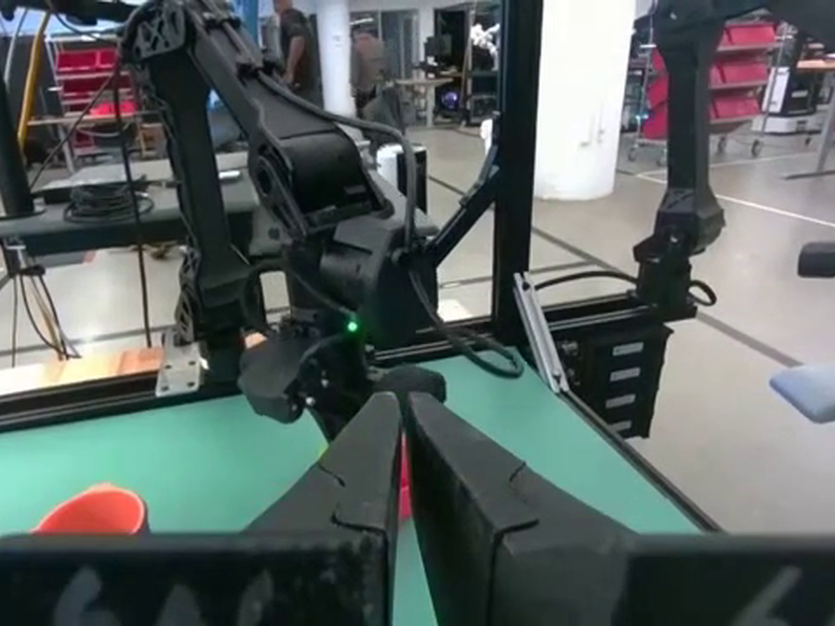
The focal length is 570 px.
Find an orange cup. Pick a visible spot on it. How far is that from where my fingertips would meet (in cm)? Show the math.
Where the fingertips would meet: pixel (403, 417), depth: about 11.0 cm
Orange cup: pixel (105, 512), depth: about 44.6 cm
Ahead = object depth - fingertip depth = 44.6 - 11.0 = 33.6 cm
Right of the fingertips: about -20.6 cm
Down from the fingertips: about 13.5 cm
Straight-line distance = sqrt(ahead^2 + right^2 + down^2) = sqrt(33.6^2 + (-20.6)^2 + 13.5^2) = 41.7 cm
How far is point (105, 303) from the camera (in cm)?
311.7
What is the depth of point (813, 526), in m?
1.494
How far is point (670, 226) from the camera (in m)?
0.713
